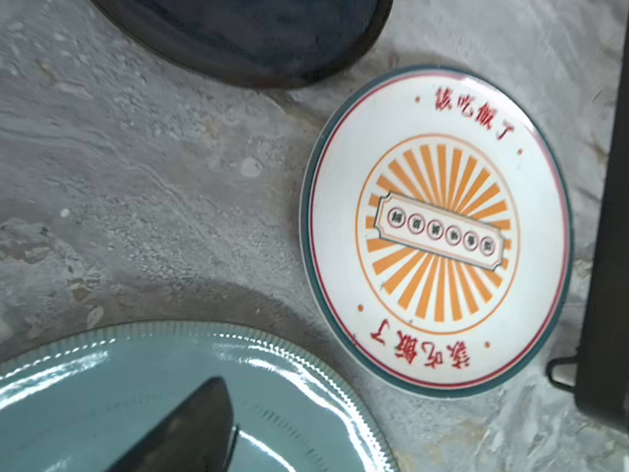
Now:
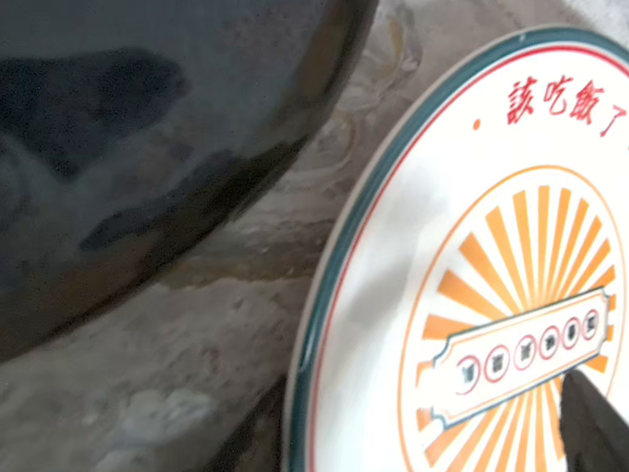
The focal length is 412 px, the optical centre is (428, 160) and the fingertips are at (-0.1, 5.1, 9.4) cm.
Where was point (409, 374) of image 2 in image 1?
[366, 196]
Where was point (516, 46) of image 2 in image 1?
[441, 70]
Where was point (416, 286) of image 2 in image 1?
[377, 157]
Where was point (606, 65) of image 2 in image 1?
[498, 98]
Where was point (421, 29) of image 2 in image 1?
[401, 63]
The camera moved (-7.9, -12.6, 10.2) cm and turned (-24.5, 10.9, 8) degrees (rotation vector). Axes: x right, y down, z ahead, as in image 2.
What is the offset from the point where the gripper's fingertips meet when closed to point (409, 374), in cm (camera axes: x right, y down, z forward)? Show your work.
Match in image 1: (366, 196)
Lens distortion: small
With the camera's turn undone = (366, 196) rotated by (24.5, -10.9, -8) degrees = (269, 27)
Disparity in y = 27 - 374 = -347 px
Pixels from centre = 27 - 160 = -133 px
Depth = (focal length × move down - pixels from centre × move ahead) / disparity = (412 × (-12.6) - (-133) × 10.2) / (-347) = (-5191.2 - (-1356.6)) / (-347) = -3834.6 / (-347) = 11.1 cm
Right of the camera ≈ -0.5 cm
Down from the camera ≈ 5.3 cm
Offset = (right, down, depth) - fingertips = (-0.5, 5.3, 11.1) - (-0.1, 5.1, 9.4) = (-0.4, 0.2, 1.7) cm
Is that point where the fingertips would close? maybe
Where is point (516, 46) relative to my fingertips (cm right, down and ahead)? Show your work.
Match in image 1: (441, 70)
Lens distortion: small
With the camera's turn undone = (441, 70) rotated by (24.5, -10.9, -8) degrees = (325, -147)
Disparity in y = -147 - 46 = -193 px
Pixels from centre = -147 - 160 = -307 px
Depth = (focal length × move down - pixels from centre × move ahead) / disparity = (412 × (-12.6) - (-307) × 10.2) / (-193) = (-5191.2 - (-3131.4)) / (-193) = -2059.8 / (-193) = 10.7 cm
Right of the camera ≈ 2.3 cm
Down from the camera ≈ -2.8 cm
Offset = (right, down, depth) - fingertips = (2.3, -2.8, 10.7) - (-0.1, 5.1, 9.4) = (2.4, -7.9, 1.3) cm
Is that point where the fingertips would close? no
